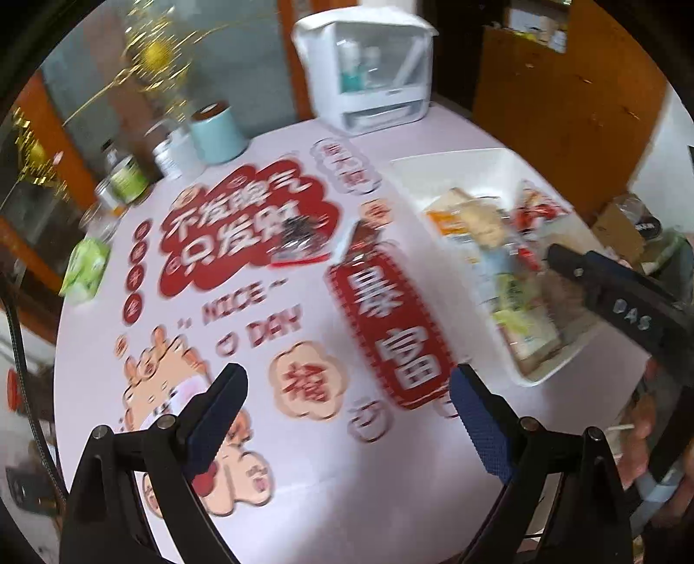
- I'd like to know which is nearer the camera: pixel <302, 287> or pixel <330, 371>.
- pixel <330, 371>
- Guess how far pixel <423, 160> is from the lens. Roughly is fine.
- about 33 centimeters
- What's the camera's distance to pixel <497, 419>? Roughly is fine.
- about 7 centimeters
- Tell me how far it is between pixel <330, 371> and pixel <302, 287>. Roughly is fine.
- about 12 centimeters
